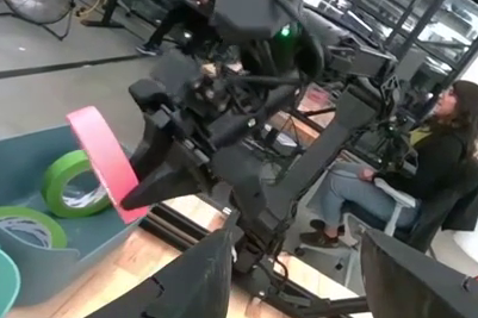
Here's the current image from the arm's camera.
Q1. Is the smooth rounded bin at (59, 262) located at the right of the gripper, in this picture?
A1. no

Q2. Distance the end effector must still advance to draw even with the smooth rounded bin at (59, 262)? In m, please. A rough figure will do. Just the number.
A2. 0.26

